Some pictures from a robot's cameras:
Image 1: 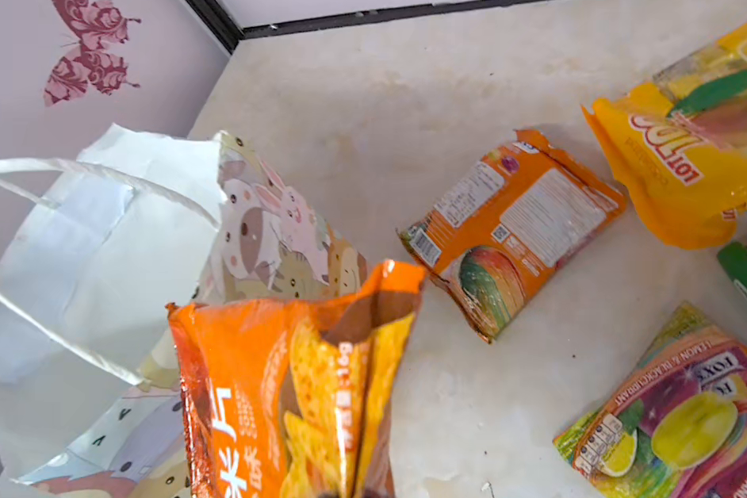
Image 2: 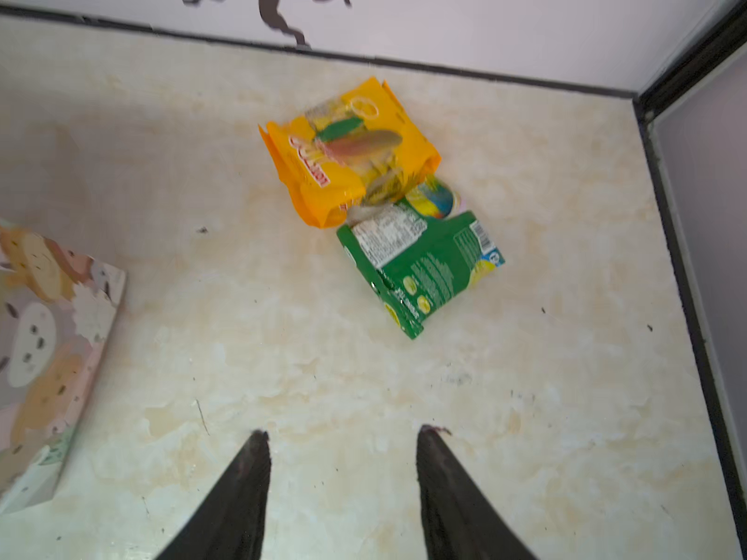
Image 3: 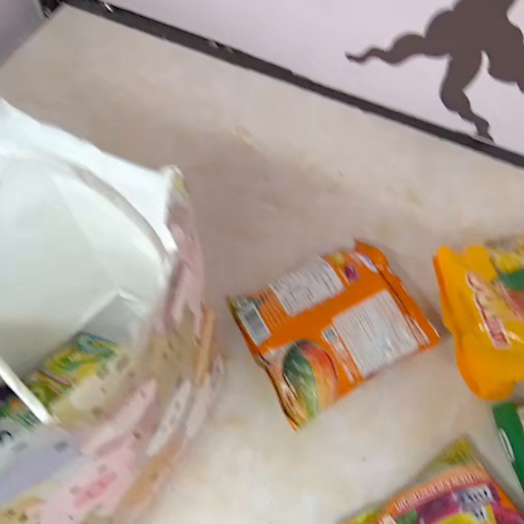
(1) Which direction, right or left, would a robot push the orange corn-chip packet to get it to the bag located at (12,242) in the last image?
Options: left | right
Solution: left
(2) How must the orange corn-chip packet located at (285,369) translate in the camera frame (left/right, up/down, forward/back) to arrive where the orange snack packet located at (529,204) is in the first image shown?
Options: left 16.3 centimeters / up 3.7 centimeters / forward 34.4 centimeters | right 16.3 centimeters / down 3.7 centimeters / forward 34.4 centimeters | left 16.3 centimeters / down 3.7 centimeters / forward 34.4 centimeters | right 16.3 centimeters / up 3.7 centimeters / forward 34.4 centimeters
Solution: right 16.3 centimeters / up 3.7 centimeters / forward 34.4 centimeters
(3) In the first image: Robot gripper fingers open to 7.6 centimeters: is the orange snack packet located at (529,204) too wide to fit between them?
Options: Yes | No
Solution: Yes
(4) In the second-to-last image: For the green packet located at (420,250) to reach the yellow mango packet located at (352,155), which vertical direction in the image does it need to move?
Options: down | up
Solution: up
